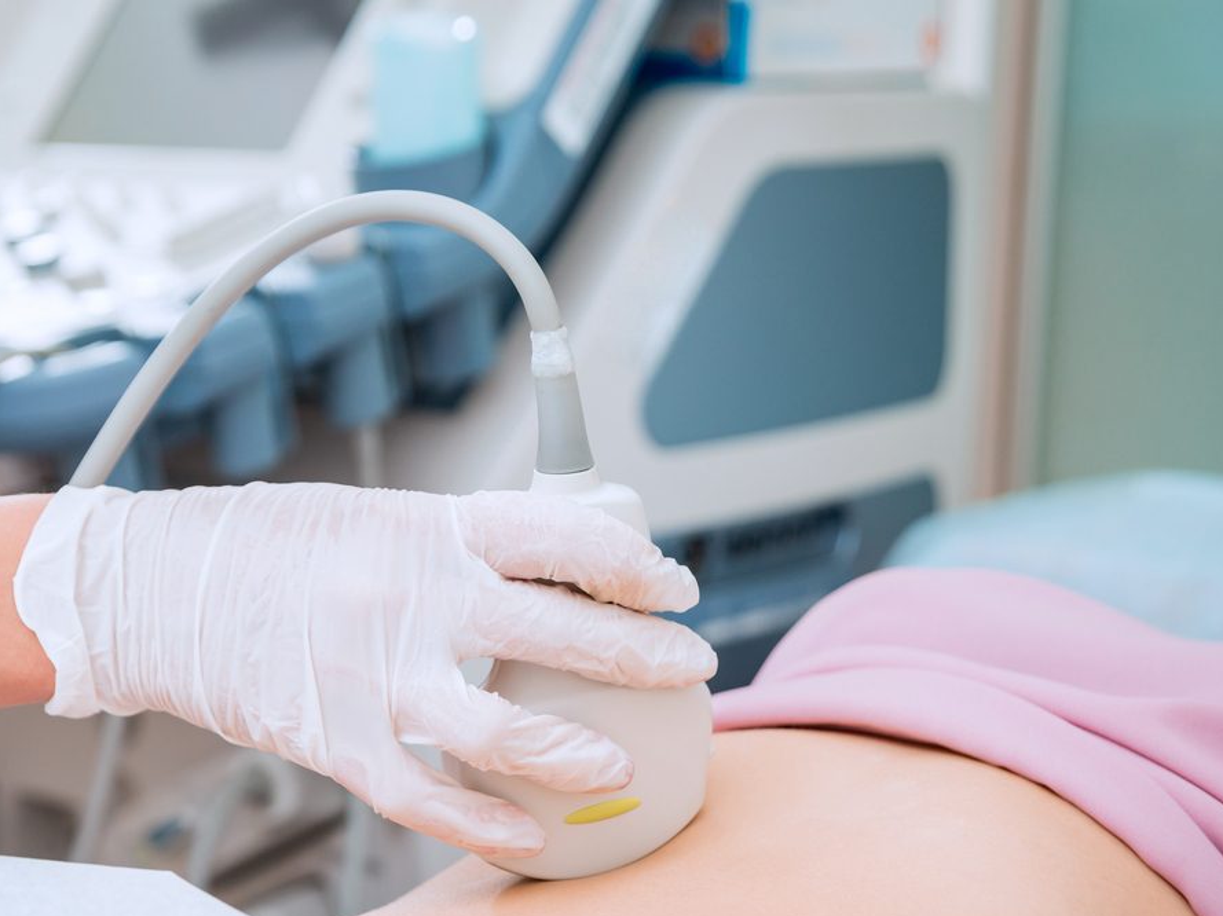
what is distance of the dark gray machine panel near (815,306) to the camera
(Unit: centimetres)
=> 120.4 centimetres
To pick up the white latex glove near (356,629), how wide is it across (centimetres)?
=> 8.9 centimetres
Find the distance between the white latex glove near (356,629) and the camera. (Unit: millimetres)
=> 682 millimetres
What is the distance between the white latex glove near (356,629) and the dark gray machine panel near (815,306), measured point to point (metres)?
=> 0.593 metres
